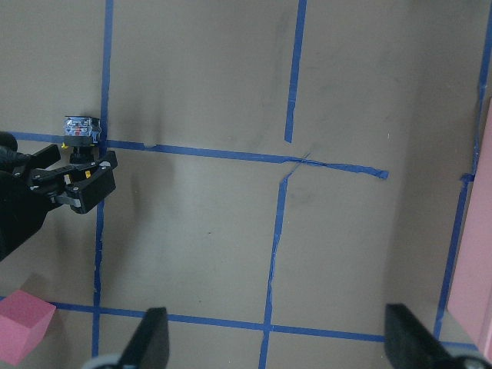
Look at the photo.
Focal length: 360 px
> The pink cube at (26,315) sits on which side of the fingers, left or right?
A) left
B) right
A
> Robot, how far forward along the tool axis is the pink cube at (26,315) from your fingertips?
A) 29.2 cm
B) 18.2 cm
A
